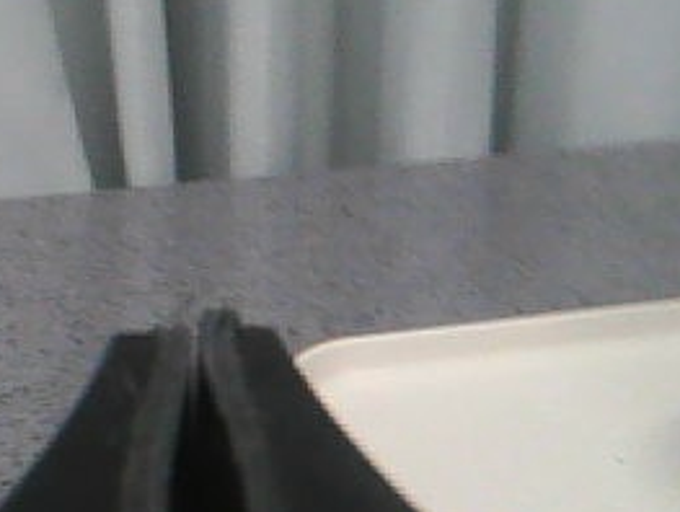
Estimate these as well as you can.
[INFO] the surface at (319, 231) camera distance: 576 millimetres
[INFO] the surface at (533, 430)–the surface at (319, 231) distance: 173 millimetres
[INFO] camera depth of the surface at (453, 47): 652 millimetres
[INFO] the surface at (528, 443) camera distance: 425 millimetres
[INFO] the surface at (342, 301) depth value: 515 millimetres
